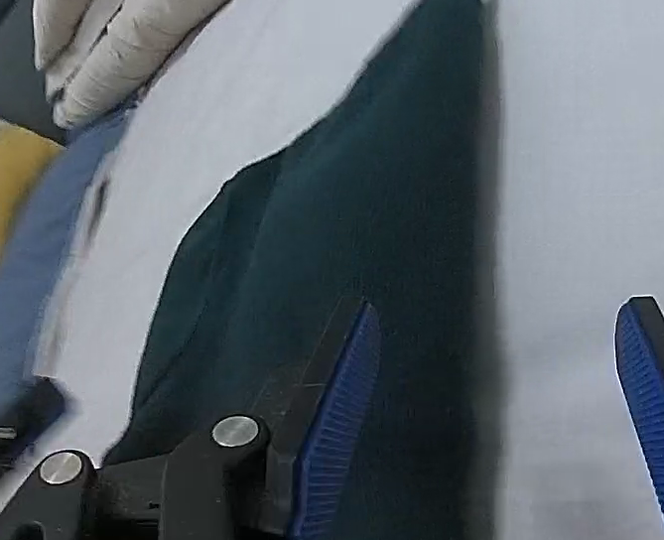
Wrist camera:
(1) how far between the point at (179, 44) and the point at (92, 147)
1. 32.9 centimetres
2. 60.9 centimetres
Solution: 1
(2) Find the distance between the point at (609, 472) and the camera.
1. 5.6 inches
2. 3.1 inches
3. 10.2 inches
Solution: 1
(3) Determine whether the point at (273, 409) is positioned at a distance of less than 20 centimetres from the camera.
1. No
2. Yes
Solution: 2
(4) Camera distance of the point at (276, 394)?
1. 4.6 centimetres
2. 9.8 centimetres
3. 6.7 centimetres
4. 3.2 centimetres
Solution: 2
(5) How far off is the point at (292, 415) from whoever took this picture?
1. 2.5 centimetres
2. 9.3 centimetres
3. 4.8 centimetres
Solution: 2
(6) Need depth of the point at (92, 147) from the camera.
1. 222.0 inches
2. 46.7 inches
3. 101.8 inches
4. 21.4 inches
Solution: 2
